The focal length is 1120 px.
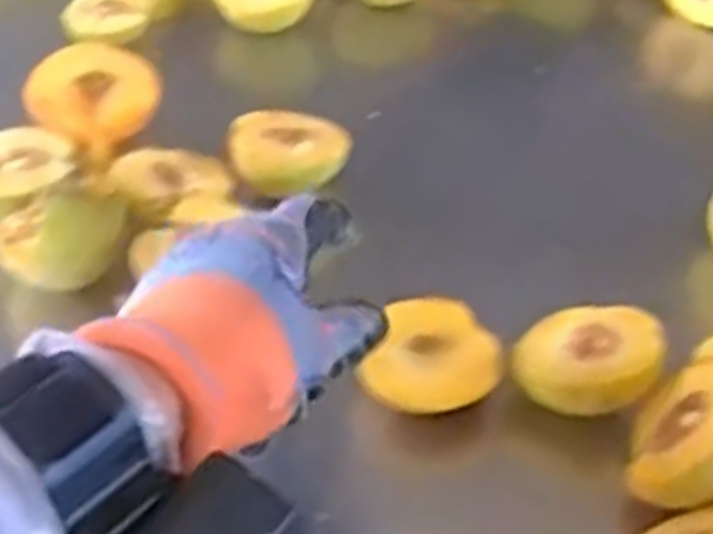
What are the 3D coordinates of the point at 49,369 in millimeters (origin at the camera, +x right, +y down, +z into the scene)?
(-85, 29, 306)

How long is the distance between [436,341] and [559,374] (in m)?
0.053

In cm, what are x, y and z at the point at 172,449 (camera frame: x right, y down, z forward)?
(-5.3, 5.3, 31.9)

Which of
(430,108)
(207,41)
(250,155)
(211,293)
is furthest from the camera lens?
(207,41)

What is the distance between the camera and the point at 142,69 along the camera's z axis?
0.633 meters

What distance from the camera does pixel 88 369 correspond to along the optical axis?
310 millimetres

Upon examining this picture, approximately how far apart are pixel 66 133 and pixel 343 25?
0.245 m

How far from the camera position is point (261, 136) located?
1.903ft

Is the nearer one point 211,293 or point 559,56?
point 211,293

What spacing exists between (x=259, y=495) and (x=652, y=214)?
36.9cm

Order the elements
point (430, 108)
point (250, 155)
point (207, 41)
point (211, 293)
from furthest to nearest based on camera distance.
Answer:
1. point (207, 41)
2. point (430, 108)
3. point (250, 155)
4. point (211, 293)

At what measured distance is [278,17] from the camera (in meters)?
0.718

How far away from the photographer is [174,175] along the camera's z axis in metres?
0.563

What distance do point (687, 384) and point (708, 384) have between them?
10 mm

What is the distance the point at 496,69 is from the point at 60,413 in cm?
44.6

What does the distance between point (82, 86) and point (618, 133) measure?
0.305m

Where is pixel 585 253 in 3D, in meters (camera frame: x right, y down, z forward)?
(0.119, -0.007, 0.591)

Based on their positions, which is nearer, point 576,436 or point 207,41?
point 576,436

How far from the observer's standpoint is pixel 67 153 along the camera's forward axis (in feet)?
1.866

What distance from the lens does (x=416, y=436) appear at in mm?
493

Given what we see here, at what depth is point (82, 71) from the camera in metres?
0.626

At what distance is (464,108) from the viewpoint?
652 millimetres

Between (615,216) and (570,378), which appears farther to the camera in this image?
(615,216)
